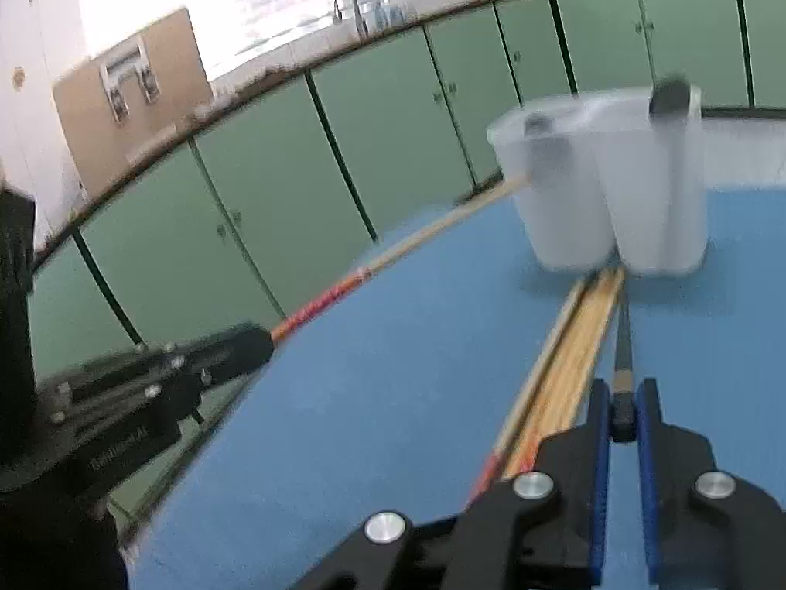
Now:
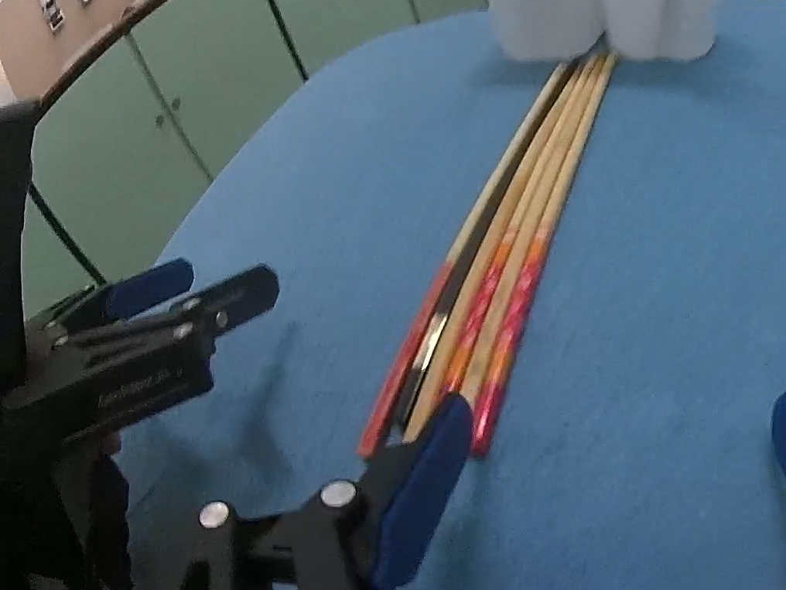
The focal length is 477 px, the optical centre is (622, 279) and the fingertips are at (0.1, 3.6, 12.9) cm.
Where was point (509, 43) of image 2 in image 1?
[539, 251]
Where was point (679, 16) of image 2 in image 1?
[676, 236]
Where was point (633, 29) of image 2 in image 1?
[639, 248]
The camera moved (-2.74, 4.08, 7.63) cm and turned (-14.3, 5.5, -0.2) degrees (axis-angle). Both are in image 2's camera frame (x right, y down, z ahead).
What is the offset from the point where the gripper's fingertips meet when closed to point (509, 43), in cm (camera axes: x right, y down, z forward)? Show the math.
Same point in image 1: (539, 251)
Lens distortion: too large to triangulate
Estimated depth ≈ 28.1 cm
Right of the camera ≈ -7.5 cm
Down from the camera ≈ -15.6 cm
From the fingertips = (right, down, depth) - fingertips = (-7.5, -15.6, 28.1) - (0.1, 3.6, 12.9) = (-7.6, -19.2, 15.2) cm
Between the fingers? no
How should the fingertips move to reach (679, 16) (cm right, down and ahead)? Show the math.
Same point in image 1: (676, 236)
Lens distortion: too large to triangulate
Estimated depth ≈ 24.1 cm
Right of the camera ≈ 3.3 cm
Down from the camera ≈ -15.0 cm
From the fingertips = (right, down, depth) - fingertips = (3.3, -15.0, 24.1) - (0.1, 3.6, 12.9) = (3.2, -18.6, 11.2) cm
Between the fingers? no
